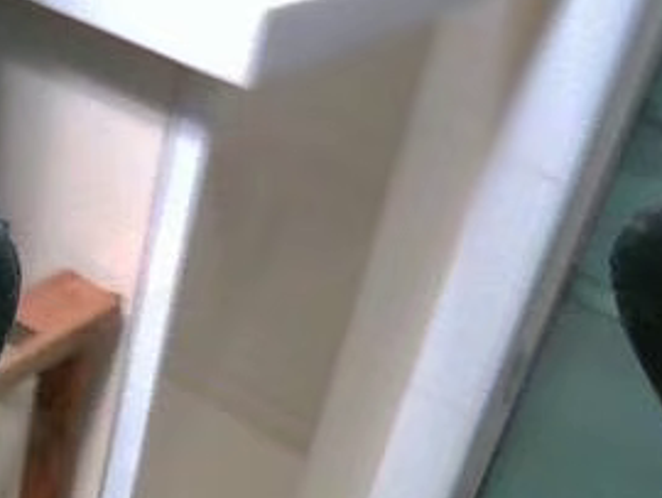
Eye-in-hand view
Which is nearer in depth, the surface at column 503, row 482 or the surface at column 153, row 121?
Answer:
The surface at column 153, row 121
How far from the camera would you say the surface at column 471, row 423 is? Roughly is fine.
Answer:
106 cm
The surface at column 452, row 457 is less than 70 cm from camera, true?
Answer:
No
Roughly how far is the surface at column 371, row 474 from the surface at column 84, row 342 in the actual scene? Roughly is fine.
Answer:
69 cm
